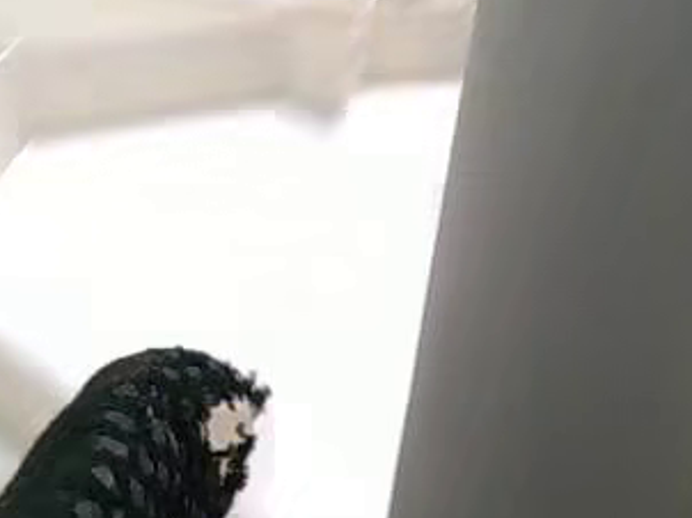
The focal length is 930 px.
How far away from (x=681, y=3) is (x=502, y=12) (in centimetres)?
1.3

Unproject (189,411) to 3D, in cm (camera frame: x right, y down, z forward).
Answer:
(-1.5, 1.5, 8.9)

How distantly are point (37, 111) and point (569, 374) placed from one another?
28.5 cm

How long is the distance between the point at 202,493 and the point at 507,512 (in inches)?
1.26

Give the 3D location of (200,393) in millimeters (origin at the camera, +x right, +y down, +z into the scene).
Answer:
(-14, 13, 92)

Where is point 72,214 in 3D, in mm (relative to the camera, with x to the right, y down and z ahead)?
(-83, -13, 290)

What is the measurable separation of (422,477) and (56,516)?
0.029 metres

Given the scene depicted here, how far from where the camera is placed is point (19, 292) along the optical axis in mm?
262

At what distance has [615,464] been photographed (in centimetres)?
6.4

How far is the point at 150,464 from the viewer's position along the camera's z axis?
78 millimetres

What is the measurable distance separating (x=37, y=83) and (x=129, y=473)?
0.270 meters

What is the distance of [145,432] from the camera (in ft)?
0.262

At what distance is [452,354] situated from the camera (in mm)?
70

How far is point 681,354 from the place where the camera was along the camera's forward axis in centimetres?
5.9

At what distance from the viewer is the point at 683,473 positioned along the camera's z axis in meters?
0.064

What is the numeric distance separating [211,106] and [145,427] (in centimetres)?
26.6

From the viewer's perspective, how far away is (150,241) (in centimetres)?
28.1

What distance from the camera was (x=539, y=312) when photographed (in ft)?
0.204
